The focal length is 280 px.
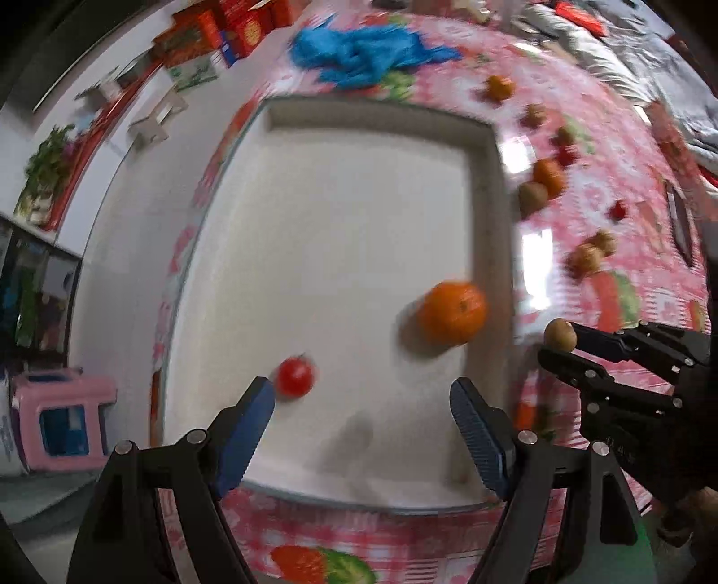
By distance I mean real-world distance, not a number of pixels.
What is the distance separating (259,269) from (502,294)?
0.571 feet

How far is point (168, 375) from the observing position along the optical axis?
14.5cm

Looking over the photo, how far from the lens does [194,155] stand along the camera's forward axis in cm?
91.9

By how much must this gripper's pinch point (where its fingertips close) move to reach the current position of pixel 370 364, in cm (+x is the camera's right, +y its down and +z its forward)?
(0.6, 0.2, 4.6)

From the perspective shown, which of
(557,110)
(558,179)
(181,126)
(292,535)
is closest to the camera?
(292,535)

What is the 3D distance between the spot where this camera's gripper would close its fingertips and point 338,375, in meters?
0.049

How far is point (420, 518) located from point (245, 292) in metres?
0.210

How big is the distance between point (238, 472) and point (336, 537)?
149mm

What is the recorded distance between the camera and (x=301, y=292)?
0.187m

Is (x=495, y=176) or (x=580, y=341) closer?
(x=580, y=341)

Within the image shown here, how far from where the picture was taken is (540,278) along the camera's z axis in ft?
0.628

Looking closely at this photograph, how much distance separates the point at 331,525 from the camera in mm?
155

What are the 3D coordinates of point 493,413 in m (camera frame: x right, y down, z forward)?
(0.045, 0.036, 0.082)

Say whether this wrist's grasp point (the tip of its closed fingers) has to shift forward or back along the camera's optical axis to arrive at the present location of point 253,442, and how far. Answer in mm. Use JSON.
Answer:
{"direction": "back", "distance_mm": 48}

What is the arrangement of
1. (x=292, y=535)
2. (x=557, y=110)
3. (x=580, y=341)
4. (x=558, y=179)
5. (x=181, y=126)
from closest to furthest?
(x=580, y=341) → (x=292, y=535) → (x=558, y=179) → (x=557, y=110) → (x=181, y=126)

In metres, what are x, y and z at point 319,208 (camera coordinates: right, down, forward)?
(-0.032, -0.075, 0.200)

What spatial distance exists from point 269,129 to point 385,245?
163 mm

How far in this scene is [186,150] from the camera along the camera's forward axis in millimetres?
930

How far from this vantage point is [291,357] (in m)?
0.178

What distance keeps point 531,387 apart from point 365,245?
0.164 m

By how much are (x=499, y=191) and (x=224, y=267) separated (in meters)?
0.222

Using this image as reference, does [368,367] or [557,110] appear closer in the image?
[368,367]

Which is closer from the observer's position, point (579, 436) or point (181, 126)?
point (579, 436)

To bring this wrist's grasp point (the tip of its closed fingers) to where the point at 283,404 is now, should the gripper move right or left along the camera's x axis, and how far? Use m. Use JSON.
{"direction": "left", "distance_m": 0.052}

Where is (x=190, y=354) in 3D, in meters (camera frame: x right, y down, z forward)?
(-0.119, 0.033, 0.165)

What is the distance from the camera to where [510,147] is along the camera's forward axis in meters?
0.221

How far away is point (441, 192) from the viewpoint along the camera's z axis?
0.666 ft
